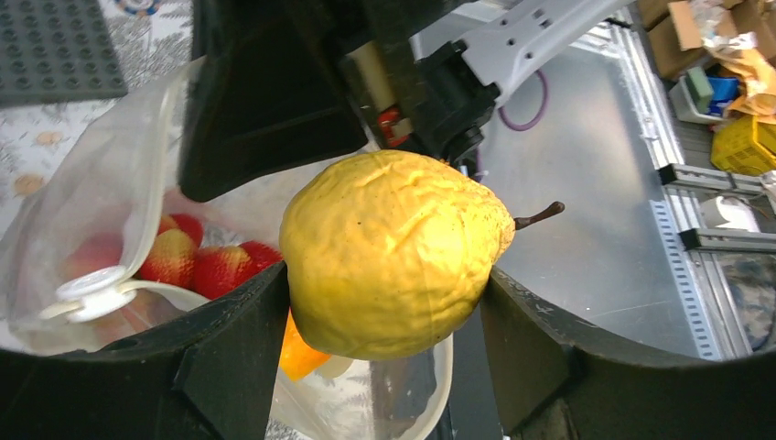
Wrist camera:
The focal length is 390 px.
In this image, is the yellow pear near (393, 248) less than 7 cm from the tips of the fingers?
yep
